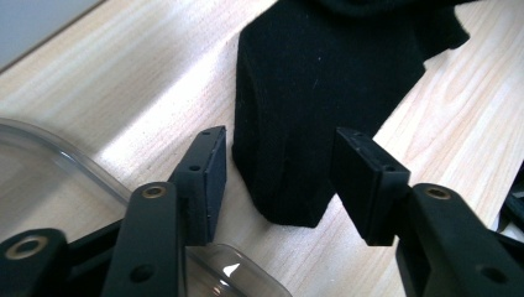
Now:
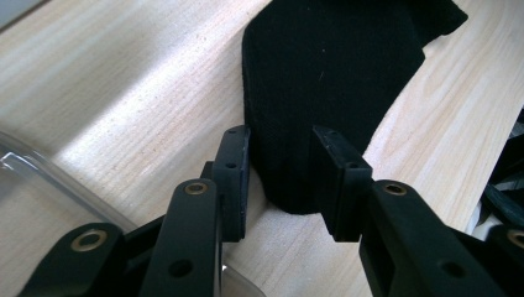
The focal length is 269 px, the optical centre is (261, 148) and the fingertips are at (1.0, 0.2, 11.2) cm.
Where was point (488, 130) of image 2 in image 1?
[510, 137]
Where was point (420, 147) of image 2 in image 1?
[441, 153]
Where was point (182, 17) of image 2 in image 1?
[212, 25]
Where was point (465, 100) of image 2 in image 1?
[486, 107]
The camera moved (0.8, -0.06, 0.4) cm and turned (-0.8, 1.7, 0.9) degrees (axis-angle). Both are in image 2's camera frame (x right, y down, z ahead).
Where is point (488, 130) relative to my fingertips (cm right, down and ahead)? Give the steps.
Same point in image 1: (510, 137)
Lens distortion: small
With the camera's turn undone = (510, 137) rotated by (0.8, -1.7, -0.9) degrees = (496, 130)
Disparity in x = 496 − 488 = 8 px, too small to triangulate
Estimated depth ≈ 16.6 cm
Right of the camera ≈ 14.2 cm
Down from the camera ≈ -1.1 cm
From the fingertips = (right, down, depth) − fingertips = (14.2, -1.1, 16.6) − (1.0, 0.2, 11.2) = (13.2, -1.3, 5.4) cm
Between the fingers? no
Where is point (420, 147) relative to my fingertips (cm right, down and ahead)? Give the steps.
Same point in image 1: (441, 153)
Lens distortion: small
With the camera's turn undone = (441, 153) rotated by (0.8, -1.7, -0.9) degrees = (430, 146)
Disparity in x = 430 − 420 = 10 px
Pixels from centre = 430 − 261 = 169 px
Depth = (focal length × move right − pixels from centre × move ahead) / disparity = (269 × 0.8 − 169 × 0.4) / 10 = (215.2 − 67.6) / 10 = 147.6 / 10 = 14.8 cm
Right of the camera = (x − centre x) × depth / focal length = (420 − 261) × 14.8 / 269 = 8.7 cm
Down from the camera = (y − centre y) × depth / focal length = (147 − 148) × 14.8 / 269 = -0.1 cm
From the fingertips = (right, down, depth) − fingertips = (8.7, -0.1, 14.8) − (1.0, 0.2, 11.2) = (7.7, -0.3, 3.6) cm
Between the fingers? no
